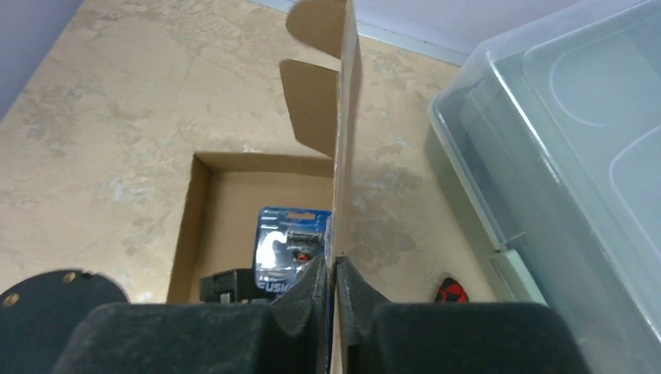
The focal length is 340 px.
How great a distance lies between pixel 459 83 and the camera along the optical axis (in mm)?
310

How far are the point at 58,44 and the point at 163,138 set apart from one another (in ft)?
0.806

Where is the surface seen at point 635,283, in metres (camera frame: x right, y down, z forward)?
(0.188, 0.058, 0.210)

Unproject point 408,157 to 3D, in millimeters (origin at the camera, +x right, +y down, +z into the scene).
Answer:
(95, -45, 454)

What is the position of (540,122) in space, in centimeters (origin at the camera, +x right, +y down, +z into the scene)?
(14.5, -4.9, 24.0)

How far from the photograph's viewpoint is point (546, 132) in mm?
237

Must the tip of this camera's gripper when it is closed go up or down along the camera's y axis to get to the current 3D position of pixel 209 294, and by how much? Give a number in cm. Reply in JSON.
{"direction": "down", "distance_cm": 6.7}

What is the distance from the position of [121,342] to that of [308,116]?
28.3 centimetres

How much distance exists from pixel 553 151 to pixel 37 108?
0.653m

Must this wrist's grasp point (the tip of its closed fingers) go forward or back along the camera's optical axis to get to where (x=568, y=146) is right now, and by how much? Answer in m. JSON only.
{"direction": "forward", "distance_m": 0.084}

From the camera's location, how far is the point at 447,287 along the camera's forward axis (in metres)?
0.401

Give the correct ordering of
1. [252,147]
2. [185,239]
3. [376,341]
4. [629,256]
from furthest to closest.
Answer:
1. [252,147]
2. [185,239]
3. [629,256]
4. [376,341]

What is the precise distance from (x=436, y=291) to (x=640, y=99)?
27.3 centimetres

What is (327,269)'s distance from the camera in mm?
114

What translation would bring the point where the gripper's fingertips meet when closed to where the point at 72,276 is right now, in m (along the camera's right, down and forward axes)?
(-0.130, 0.016, 0.019)

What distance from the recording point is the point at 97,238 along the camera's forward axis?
17.46 inches

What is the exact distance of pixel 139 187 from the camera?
45.8 centimetres

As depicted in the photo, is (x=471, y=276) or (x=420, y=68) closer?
(x=471, y=276)

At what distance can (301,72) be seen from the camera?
0.243 metres

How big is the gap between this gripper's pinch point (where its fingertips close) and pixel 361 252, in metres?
0.286

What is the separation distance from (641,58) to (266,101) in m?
0.403

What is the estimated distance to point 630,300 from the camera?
21.0cm

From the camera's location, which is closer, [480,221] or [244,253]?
[480,221]

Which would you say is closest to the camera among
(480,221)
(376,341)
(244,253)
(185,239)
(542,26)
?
(376,341)

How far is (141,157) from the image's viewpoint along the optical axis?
46.8cm

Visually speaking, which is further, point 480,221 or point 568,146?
point 480,221

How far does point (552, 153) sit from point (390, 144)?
0.793 feet
